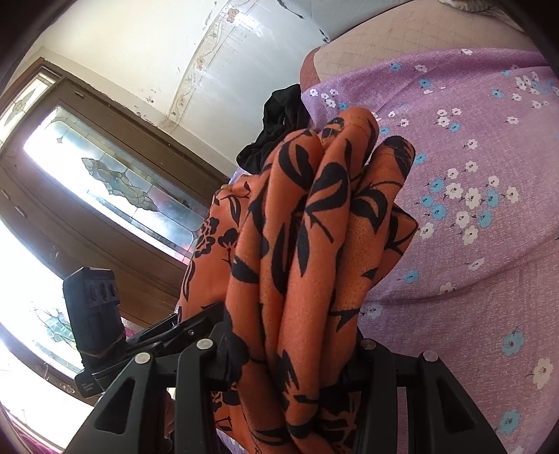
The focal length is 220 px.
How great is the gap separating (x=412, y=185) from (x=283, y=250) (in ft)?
0.838

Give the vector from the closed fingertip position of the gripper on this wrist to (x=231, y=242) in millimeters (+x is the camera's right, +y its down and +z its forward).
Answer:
(-50, -40, 67)

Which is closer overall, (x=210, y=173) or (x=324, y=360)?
(x=324, y=360)

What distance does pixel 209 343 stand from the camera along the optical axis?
0.079 metres

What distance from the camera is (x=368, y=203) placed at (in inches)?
2.64

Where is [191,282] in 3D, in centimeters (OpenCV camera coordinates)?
(-8.5, 3.3, 18.3)

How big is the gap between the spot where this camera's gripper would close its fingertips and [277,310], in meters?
0.063

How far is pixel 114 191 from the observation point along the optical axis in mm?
839

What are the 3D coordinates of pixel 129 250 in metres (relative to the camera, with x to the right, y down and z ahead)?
(-0.770, 0.022, 0.871)

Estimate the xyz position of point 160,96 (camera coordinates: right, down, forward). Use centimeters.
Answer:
(-69.4, -84.4, 84.3)

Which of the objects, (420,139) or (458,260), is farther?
(420,139)

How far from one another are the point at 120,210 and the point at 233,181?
633 millimetres

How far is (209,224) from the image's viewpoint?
20.5 centimetres

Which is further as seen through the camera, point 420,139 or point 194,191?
point 194,191

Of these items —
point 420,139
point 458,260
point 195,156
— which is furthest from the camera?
point 195,156

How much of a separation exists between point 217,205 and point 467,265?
25.5 centimetres

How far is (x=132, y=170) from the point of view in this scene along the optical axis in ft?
2.951

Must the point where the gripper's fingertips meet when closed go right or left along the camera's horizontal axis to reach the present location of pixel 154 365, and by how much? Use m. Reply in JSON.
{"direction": "left", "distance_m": 0.053}

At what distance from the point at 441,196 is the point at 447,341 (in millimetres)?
165

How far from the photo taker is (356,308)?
0.217ft

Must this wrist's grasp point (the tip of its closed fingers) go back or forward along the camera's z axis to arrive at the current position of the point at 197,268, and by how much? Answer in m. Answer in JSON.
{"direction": "forward", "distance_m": 0.057}

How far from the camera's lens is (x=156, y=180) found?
3.252 ft

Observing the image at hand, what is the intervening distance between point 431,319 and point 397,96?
1.377 ft

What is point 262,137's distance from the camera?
2.166 feet

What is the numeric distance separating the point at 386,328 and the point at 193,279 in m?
0.191

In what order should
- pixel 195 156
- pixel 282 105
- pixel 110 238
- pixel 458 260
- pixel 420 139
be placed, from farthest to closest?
pixel 195 156 > pixel 110 238 > pixel 282 105 > pixel 420 139 > pixel 458 260

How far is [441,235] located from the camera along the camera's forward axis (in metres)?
0.182
